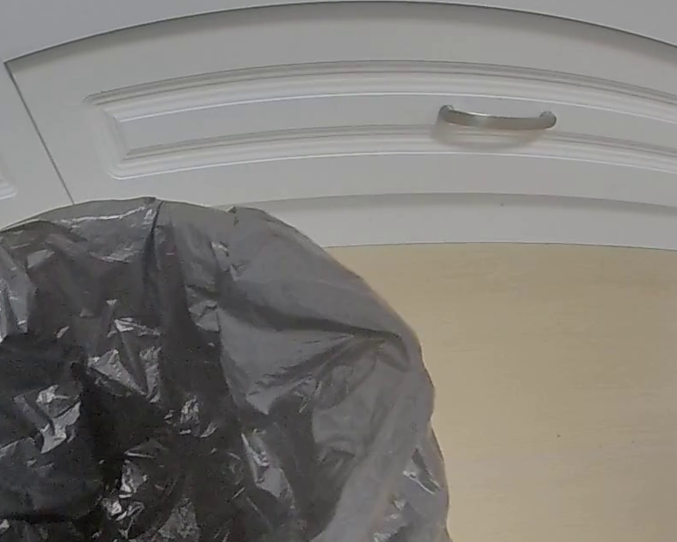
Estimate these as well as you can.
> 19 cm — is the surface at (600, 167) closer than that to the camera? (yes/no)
No.
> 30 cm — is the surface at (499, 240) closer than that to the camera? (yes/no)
No.
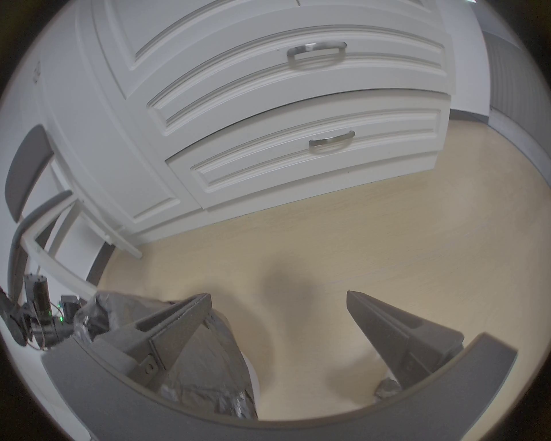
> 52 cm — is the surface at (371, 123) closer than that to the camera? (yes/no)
Yes.
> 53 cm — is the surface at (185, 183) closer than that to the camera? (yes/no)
Yes.
